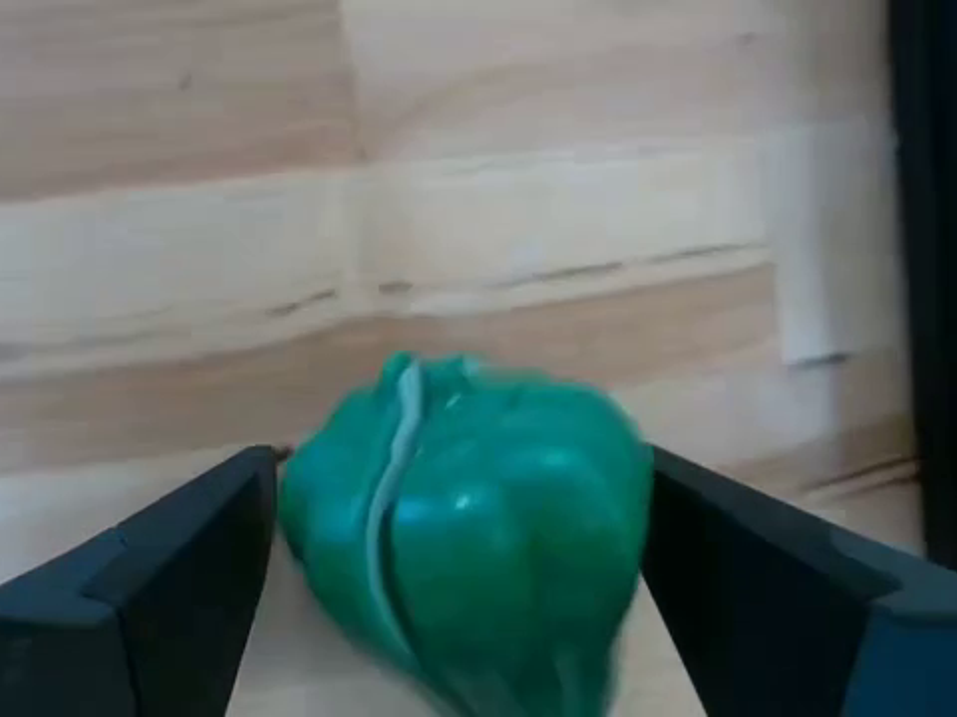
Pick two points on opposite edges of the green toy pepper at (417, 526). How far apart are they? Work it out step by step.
True size ≈ 4.6 cm
Edges: (282, 496), (634, 575)
Size in the image = √((634 - 282)² + (575 - 496)²) = 361 px
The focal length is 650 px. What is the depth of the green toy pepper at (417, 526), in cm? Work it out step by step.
Distance = focal length · true size / size in the image = 650 · 4.6 / 361 = 8.3 cm
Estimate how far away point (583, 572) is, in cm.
7.7
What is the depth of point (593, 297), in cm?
11.7
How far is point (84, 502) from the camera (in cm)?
11.0
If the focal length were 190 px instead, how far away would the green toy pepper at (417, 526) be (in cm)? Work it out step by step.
Distance = focal length · true size / size in the image = 190 · 4.6 / 361 = 2.4 cm
